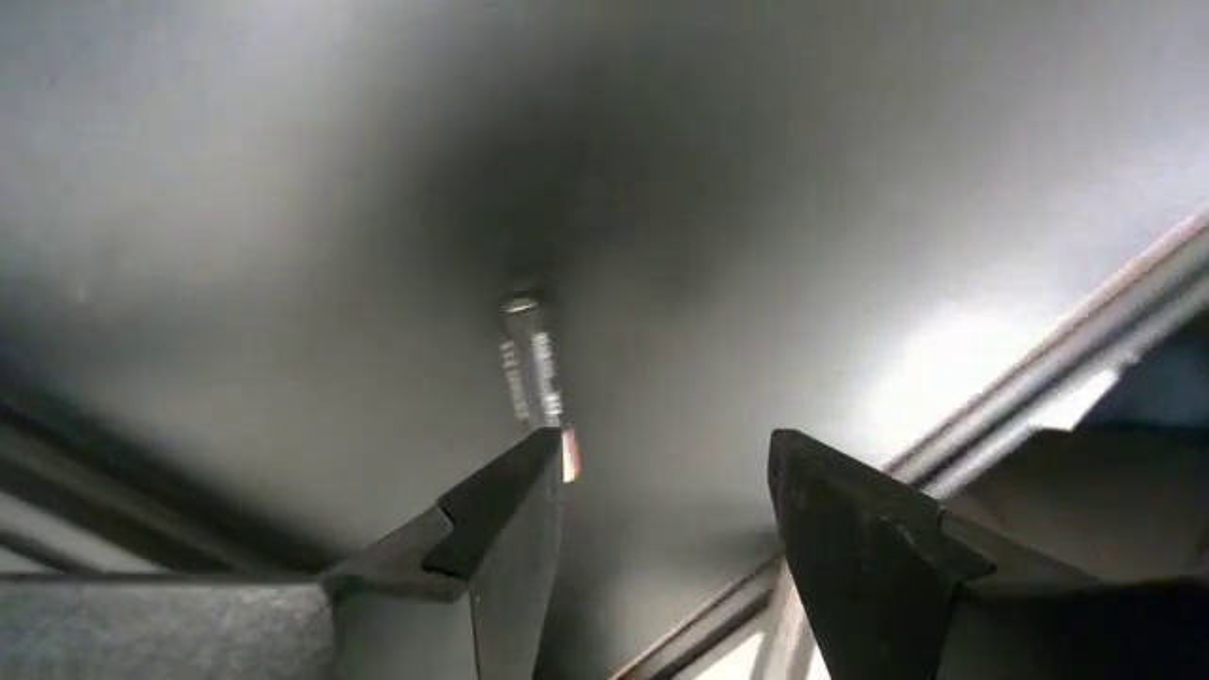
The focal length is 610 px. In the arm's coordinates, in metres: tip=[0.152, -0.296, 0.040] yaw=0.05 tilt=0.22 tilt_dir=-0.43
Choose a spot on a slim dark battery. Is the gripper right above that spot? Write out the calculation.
Slim dark battery: at (533, 380)
Spot straight below the gripper: (612, 338)
Offset right in the picture ≈ -0.021 m
Offset up in the picture ≈ -0.010 m
Picture right, in the arm's axes = (cos(yaw), sin(yaw)) = (cos(0.05), sin(0.05)) = (0.999, 0.050)
Picture up, in the arm's axes = (-sin(yaw), cos(yaw)) = (-0.050, 0.999)
Move = offset right × picture right + offset up × picture up = -0.021 × (0.999, 0.050) + (-0.010) × (-0.050, 0.999) = (-0.020, -0.011) m
New position = tip + move = (0.152, -0.296) + (-0.020, -0.011) = (0.132, -0.307) m
Length of the move = √((-0.020)² + (-0.011)²) = 0.023 m
Lined up (within 0.02 m)? 0.023 ≥ 0.02, so no
